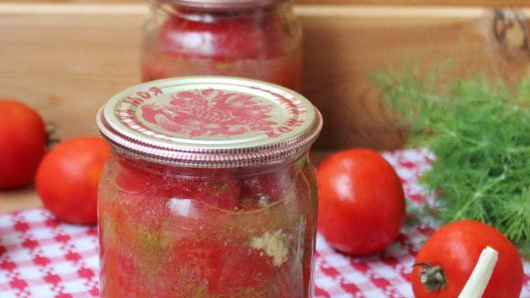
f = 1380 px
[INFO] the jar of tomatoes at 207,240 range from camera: 54cm
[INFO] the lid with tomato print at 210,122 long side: 9cm
